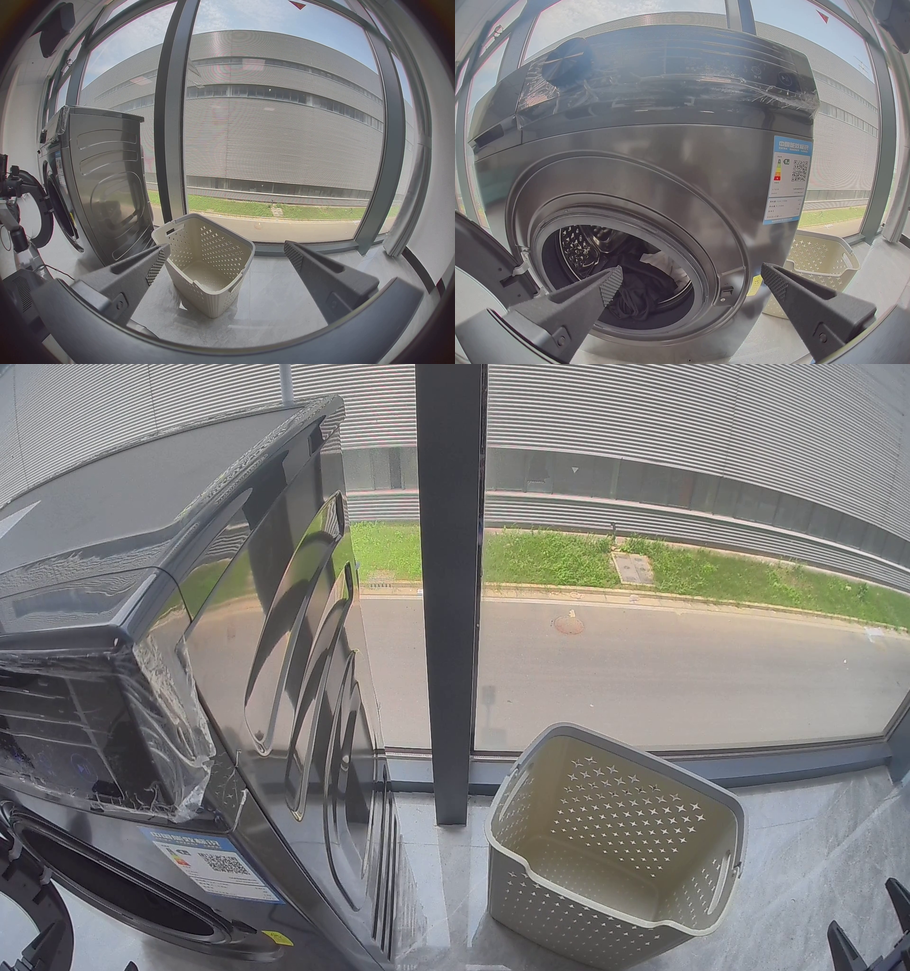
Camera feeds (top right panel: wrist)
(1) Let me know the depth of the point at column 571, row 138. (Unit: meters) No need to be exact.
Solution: Roughly 0.14 m.
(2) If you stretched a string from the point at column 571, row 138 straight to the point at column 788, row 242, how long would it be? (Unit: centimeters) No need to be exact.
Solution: Roughly 32 cm.
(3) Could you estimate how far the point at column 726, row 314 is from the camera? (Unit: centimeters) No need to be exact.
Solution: Roughly 22 cm.
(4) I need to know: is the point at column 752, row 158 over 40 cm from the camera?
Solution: No.
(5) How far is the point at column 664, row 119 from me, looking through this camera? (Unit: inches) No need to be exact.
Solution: Roughly 5 in.
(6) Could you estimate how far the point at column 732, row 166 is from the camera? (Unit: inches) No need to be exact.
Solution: Roughly 6 in.
